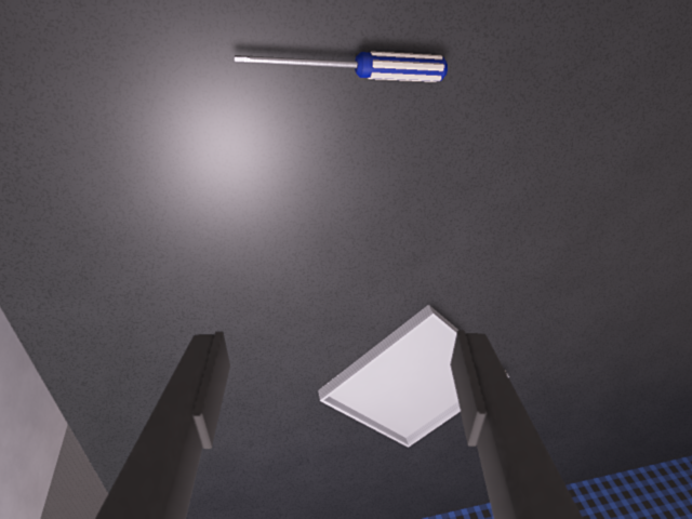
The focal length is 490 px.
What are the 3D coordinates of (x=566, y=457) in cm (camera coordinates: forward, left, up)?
(79.7, -36.3, -32.7)

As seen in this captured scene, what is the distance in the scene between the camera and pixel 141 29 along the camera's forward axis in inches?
12.58

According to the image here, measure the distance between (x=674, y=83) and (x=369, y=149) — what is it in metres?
0.278

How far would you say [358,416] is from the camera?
594 mm

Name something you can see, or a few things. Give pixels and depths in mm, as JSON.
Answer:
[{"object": "screwdriver", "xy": [373, 65], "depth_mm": 344}, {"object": "tray", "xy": [401, 381], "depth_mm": 584}]

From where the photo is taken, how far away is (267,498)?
680mm

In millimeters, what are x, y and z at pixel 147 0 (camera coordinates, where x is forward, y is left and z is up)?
(311, 125, 164)

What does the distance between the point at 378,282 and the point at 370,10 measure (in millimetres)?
248

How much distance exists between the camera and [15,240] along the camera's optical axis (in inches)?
15.21

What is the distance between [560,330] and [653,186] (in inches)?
7.83

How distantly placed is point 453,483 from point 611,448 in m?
0.281

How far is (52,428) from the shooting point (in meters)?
0.932

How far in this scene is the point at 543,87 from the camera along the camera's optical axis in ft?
1.315

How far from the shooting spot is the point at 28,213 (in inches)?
14.79

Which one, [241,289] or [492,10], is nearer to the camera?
[492,10]

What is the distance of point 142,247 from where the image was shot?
1.351ft
